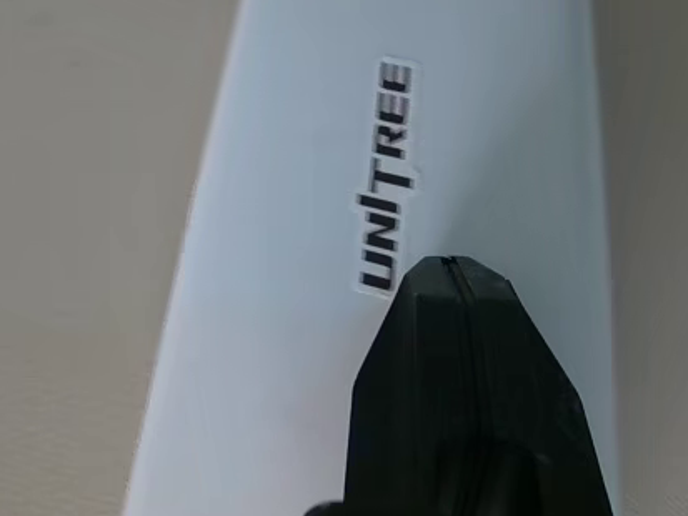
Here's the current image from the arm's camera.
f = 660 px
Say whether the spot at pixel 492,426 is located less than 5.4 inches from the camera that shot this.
Yes
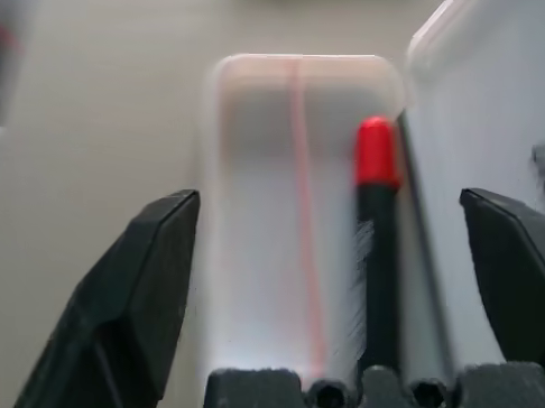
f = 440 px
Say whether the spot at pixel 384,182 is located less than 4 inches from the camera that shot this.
No
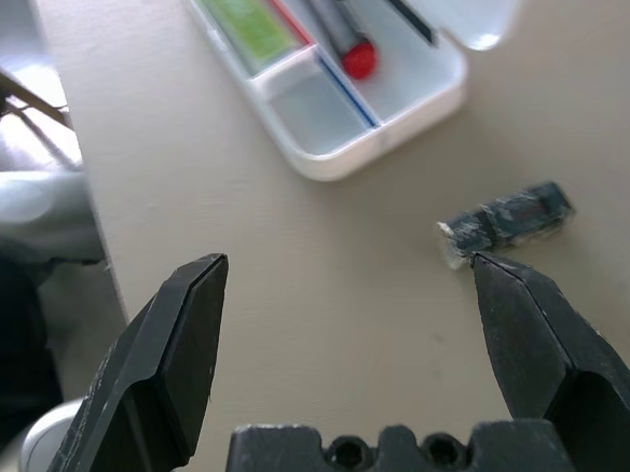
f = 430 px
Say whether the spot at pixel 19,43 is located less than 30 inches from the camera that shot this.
No
